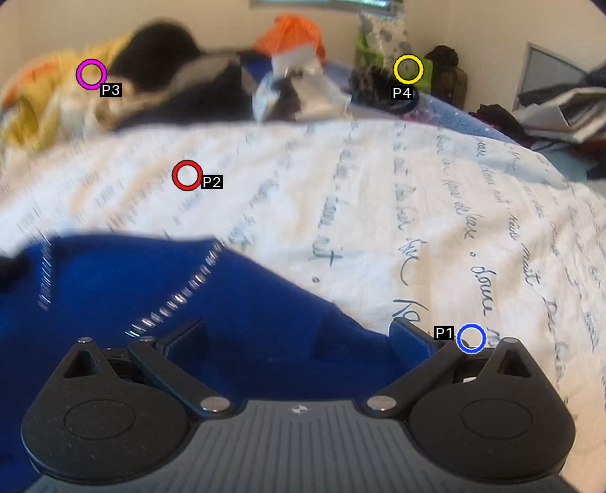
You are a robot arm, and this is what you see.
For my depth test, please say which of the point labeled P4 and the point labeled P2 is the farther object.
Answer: the point labeled P4
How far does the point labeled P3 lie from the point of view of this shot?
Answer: 485 millimeters
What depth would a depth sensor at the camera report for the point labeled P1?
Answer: 153 millimeters
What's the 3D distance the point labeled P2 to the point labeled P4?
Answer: 2145 millimeters
